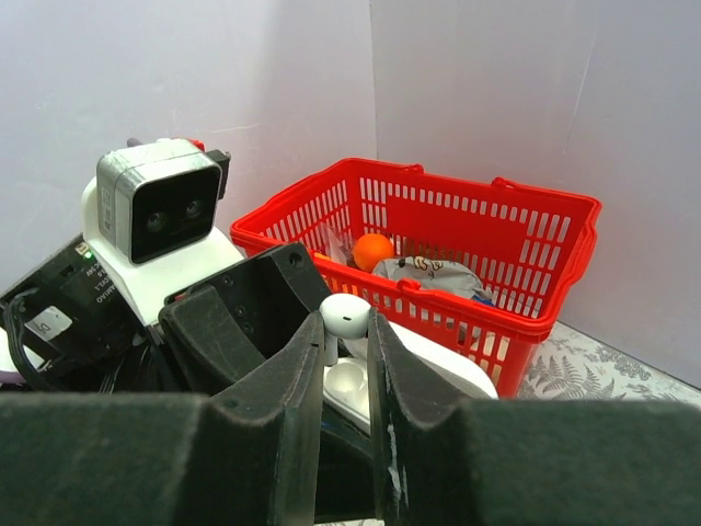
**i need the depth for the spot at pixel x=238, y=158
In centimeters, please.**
77

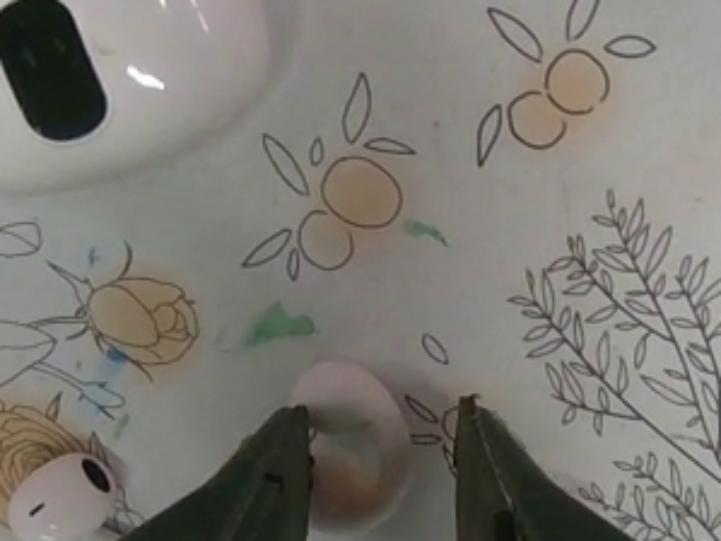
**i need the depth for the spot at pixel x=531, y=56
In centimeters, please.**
14

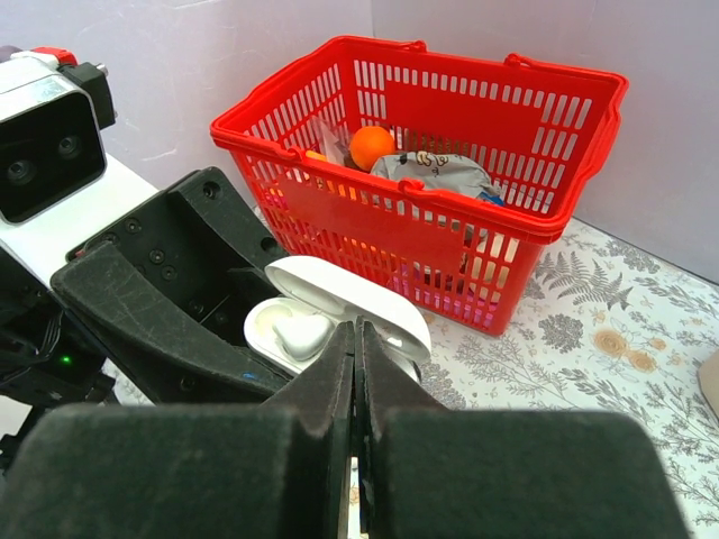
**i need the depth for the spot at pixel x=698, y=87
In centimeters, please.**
53

